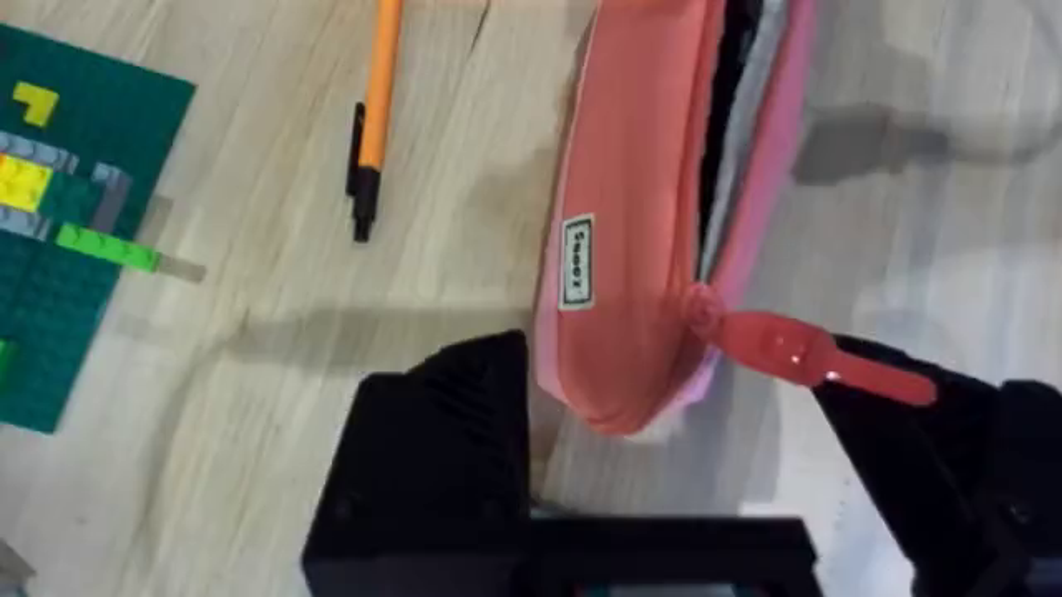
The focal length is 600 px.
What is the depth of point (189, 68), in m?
0.274
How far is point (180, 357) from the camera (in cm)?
25.7
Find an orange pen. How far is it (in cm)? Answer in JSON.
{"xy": [374, 115], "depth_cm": 27.2}
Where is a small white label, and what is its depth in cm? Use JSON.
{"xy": [576, 287], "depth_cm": 22.8}
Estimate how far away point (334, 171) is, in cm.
27.5
